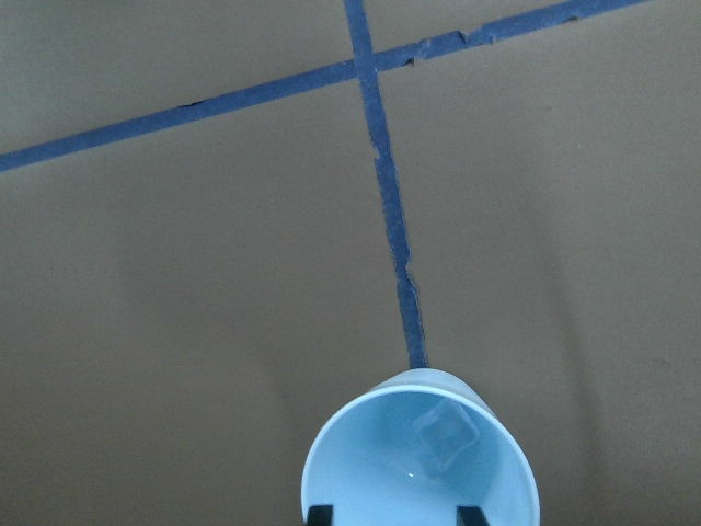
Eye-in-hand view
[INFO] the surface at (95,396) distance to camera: 11.1 inches
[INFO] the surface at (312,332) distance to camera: 10.1 inches
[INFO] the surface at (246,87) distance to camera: 10.4 inches
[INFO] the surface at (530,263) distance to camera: 9.3 inches
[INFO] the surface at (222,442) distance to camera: 10.5 inches
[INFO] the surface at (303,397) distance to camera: 10.1 inches
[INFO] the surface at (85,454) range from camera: 11.1 inches
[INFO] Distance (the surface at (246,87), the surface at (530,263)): 6.6 inches
